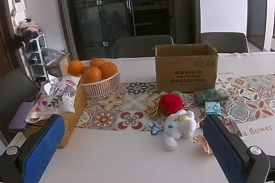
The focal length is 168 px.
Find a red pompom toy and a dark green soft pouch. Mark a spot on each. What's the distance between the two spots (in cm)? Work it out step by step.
Red pompom toy: at (170, 102), depth ≈ 50.3 cm
Dark green soft pouch: at (210, 95), depth ≈ 54.6 cm
Difference in the image plane ≈ 15.7 cm
Depth difference = 54.6 - 50.3 = 4.3 cm
Total distance = sqrt(difference in the image plane^2 + depth difference^2) = sqrt(15.7^2 + 4.3^2) = 16.3 cm
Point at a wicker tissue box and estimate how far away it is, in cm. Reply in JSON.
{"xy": [59, 106], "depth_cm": 40.6}
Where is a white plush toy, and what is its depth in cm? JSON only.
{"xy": [178, 125], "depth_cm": 41.6}
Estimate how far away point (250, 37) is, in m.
3.35
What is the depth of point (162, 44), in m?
1.00
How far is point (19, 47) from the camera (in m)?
1.70
